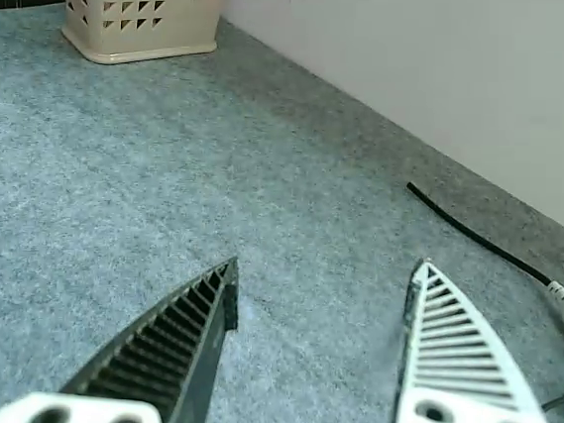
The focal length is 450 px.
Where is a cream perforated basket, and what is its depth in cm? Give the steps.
Pixel: (143, 12)
Edge pixels: (65, 17), (219, 17)
Span in pixels = 219 - 65 = 154 px
True span ≈ 13.6 cm
Distance = focal length × true span / span in pixels = 450 × 13.6 / 154 = 39.7 cm
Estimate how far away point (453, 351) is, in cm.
8.9
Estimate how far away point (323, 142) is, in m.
0.39
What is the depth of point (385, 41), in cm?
43.9
